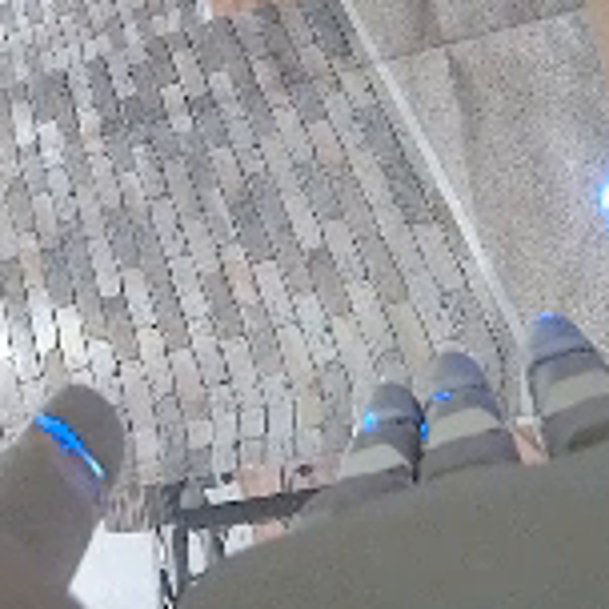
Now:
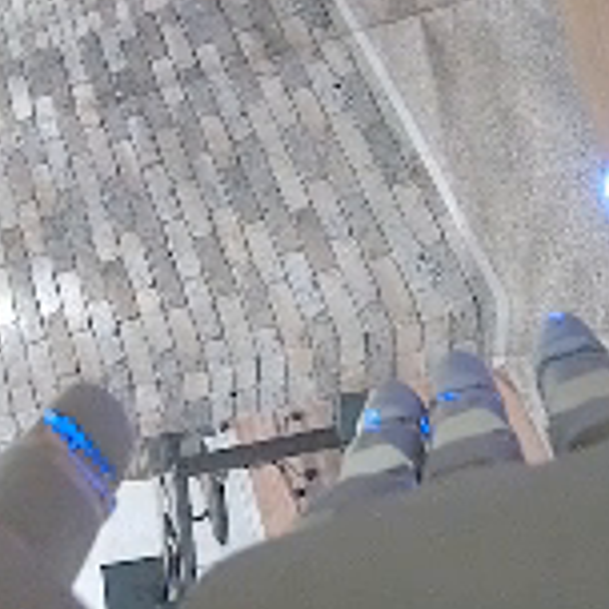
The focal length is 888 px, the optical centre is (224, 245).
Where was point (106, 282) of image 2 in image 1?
[106, 319]
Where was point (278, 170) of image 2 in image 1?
[291, 206]
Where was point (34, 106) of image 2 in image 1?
[37, 132]
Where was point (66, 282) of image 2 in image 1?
[65, 318]
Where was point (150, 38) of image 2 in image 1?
[160, 63]
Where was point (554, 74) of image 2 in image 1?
[590, 111]
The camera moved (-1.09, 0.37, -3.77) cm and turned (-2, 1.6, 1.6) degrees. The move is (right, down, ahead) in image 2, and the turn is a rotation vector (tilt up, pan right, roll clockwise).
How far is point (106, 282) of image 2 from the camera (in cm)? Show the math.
Same point in image 1: (106, 319)
Lens distortion: small
Without the rotation = (106, 319) rotated by (2, -1.6, -1.6) degrees = (83, 292)
Disparity in x = 83 - 106 = -23 px
Pixels from centre = 83 - 224 = -141 px
Depth = (focal length × move right - pixels from centre × move ahead) / disparity = (888 × (-1.09) - (-141) × (-3.77)) / (-23) = (-967.92 - 531.57) / (-23) = -1499.49 / (-23) = 65.2 cm
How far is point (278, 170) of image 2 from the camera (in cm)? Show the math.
Same point in image 1: (291, 206)
Lens distortion: small, but non-square pixels can throw off triangulation
Depth by eye ≈ 63.1 cm
